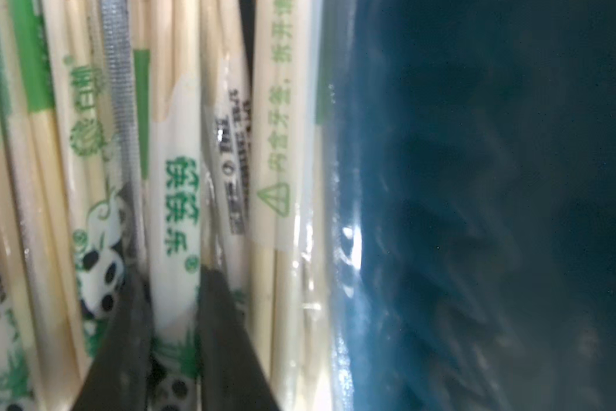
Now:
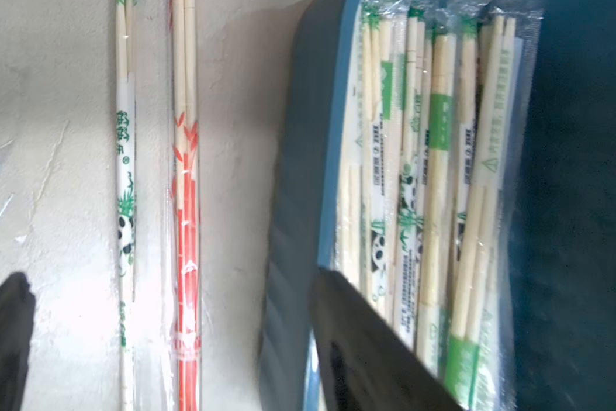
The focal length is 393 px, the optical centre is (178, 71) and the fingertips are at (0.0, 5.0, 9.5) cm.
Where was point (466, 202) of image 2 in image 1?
[243, 273]
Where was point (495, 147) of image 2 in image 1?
[281, 157]
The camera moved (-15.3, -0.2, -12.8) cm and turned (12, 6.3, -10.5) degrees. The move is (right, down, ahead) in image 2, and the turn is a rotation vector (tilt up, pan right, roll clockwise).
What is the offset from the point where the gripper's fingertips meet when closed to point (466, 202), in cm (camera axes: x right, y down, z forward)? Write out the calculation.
In image 1: (243, 273)
Lens distortion: small
With the camera's turn undone = (243, 273) rotated by (-12, -6.3, 10.5) degrees = (154, 395)
Parallax in x = 154 - 466 = -312 px
Pixels from centre = 154 - 178 = -24 px
Depth = (focal length · move right - pixels from centre · move ahead) / parallax = (393 · (-15.3) - (-24) · (-12.8)) / (-312) = (-6012.9 - 307.2) / (-312) = -6320.1 / (-312) = 20.3 cm
Right of the camera ≈ 14.9 cm
Down from the camera ≈ 6.4 cm
From the fingertips = (right, down, depth) - fingertips = (14.9, 6.4, 20.3) - (0.0, 5.0, 9.5) = (14.9, 1.4, 10.8) cm
Between the fingers? no
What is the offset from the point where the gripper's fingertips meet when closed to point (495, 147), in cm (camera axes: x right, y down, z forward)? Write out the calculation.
In image 1: (281, 157)
Lens distortion: small
With the camera's turn undone = (281, 157) rotated by (-12, -6.3, 10.5) degrees = (216, 260)
Parallax in x = 216 - 495 = -279 px
Pixels from centre = 216 - 178 = 38 px
Depth = (focal length · move right - pixels from centre · move ahead) / parallax = (393 · (-15.3) - 38 · (-12.8)) / (-279) = (-6012.9 - (-486.4)) / (-279) = -5526.5 / (-279) = 19.8 cm
Right of the camera ≈ 16.1 cm
Down from the camera ≈ 3.6 cm
From the fingertips = (right, down, depth) - fingertips = (16.1, 3.6, 19.8) - (0.0, 5.0, 9.5) = (16.1, -1.4, 10.3) cm
Between the fingers? no
